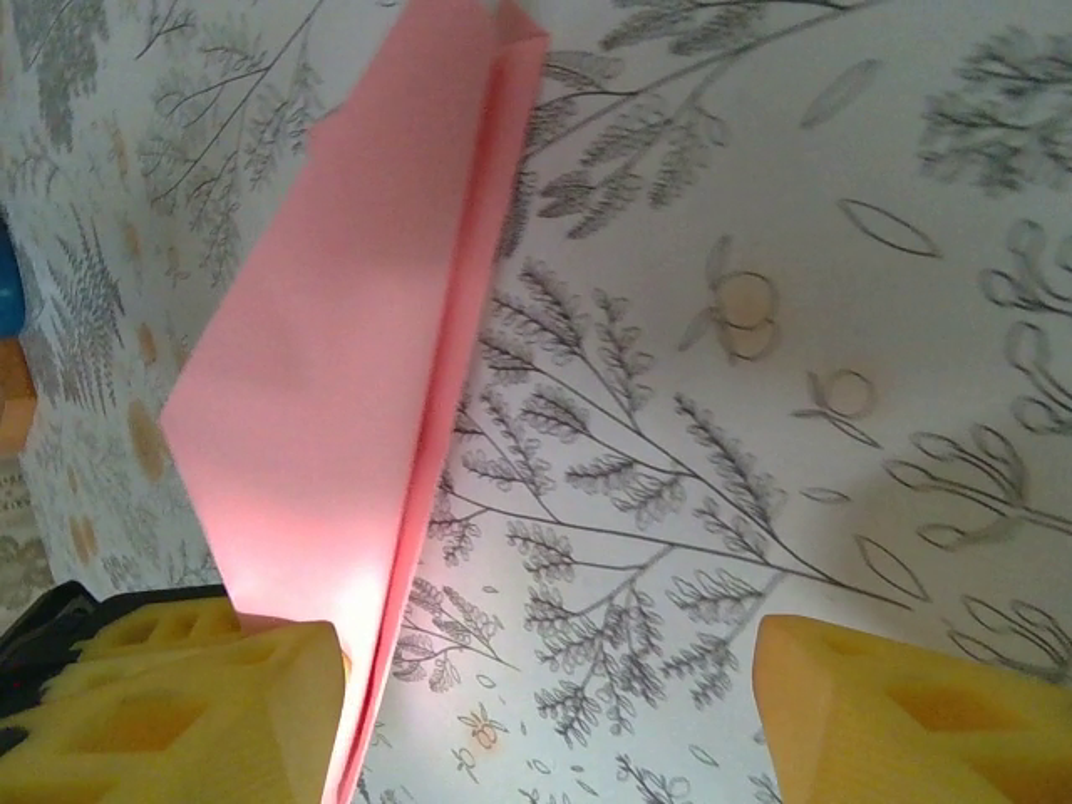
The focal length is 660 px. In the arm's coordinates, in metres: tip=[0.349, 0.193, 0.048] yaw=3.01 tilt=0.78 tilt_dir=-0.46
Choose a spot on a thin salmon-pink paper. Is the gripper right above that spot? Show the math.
Thin salmon-pink paper: at (377, 322)
Going straight down, the gripper lands at: (678, 567)
Offset right in the picture ~ -0.056 m
Offset up in the picture ~ 0.043 m
Picture right, in the arm's axes = (cos(yaw), sin(yaw)) = (cos(3.01), sin(3.01)) = (-0.991, 0.131)
Picture up, in the arm's axes = (-sin(yaw), cos(yaw)) = (-0.131, -0.991)
Move = offset right * picture right + offset up * picture up = -0.056 * (-0.991, 0.131) + 0.043 * (-0.131, -0.991) = (0.050, -0.050) m
New position = tip + move = (0.349, 0.193) + (0.050, -0.050) = (0.399, 0.143) m
Distance to move = sqrt(0.050**2 + (-0.050)**2) = 0.071 m
Lined up (within 0.02 m)? 0.071 >= 0.02, so no
